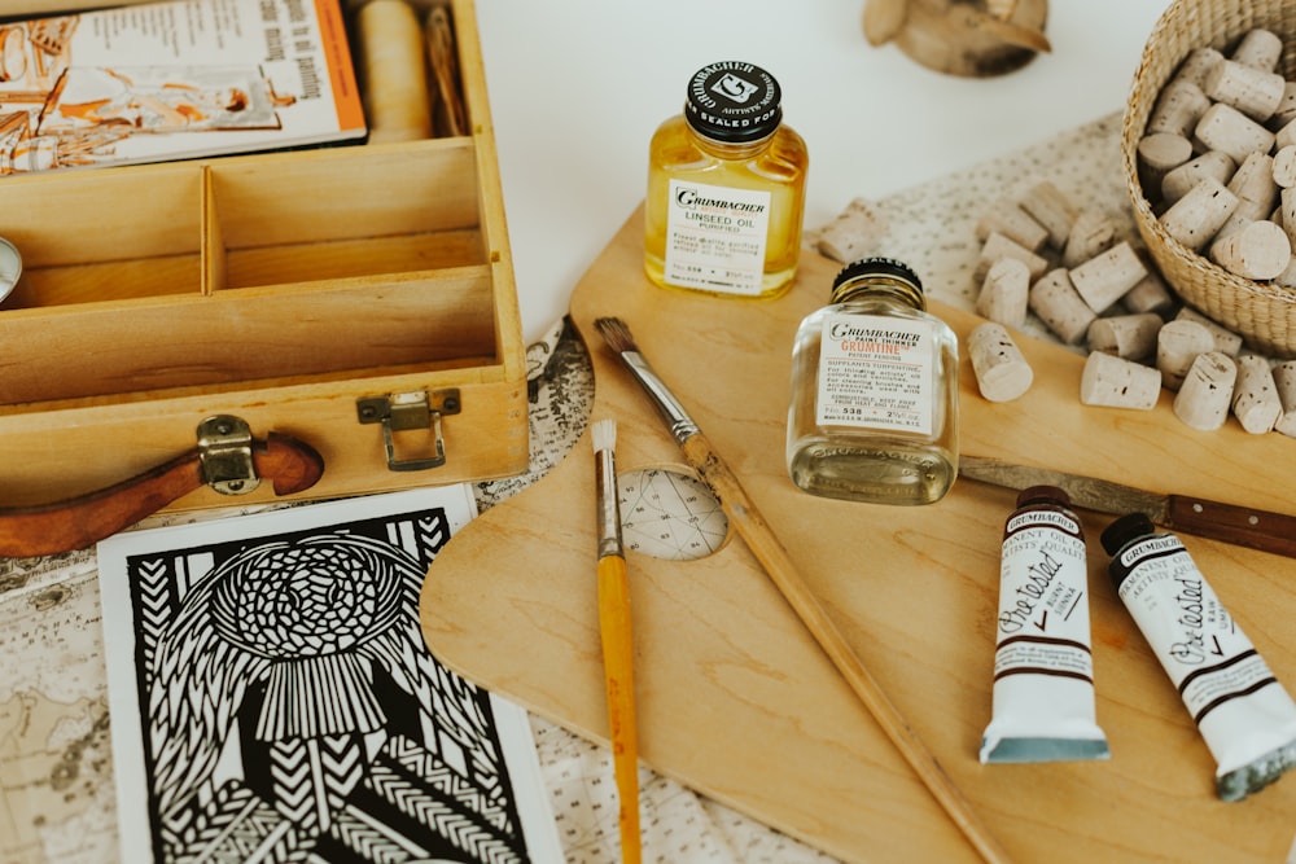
**Question:** What is the distance between the wine cork @ (1119, 382) and the dark ridged bottle lid @ (734, 102), measured point to point? No need to be exact. Say it as you would aloud.
**Answer:** Nineteen centimetres

**Question:** What is the distance between pixel (721, 109) and the glass bottle of linseed oil @ (727, 189), measured point to point? No need to be exact. Say it as you would aloud.
**Answer:** Four centimetres

**Question:** What is the distance between pixel (633, 656) and the metal clasp on box @ (410, 421), measured point to point? No need to be exact. Say it as you would aloud.
**Answer:** Twelve centimetres

**Question:** What is the distance between pixel (193, 568) and the paint tube with white body @ (1042, 639), measured point to point? No need to be exact. Say it as you would aloud.
**Answer:** Thirty-one centimetres

**Question:** I'd like the distance from the camera to the dark ridged bottle lid @ (734, 102). No need to be exact. Say it as you would aloud.
**Answer:** Sixty-six centimetres

**Question:** Would the paint tube with white body @ (1042, 639) be more than 50 centimetres from the camera in this shot? (Y/N)
**Answer:** Y

**Question:** Find out if pixel (193, 568) is farther than 47 centimetres from the camera
(Y/N)
**Answer:** Y

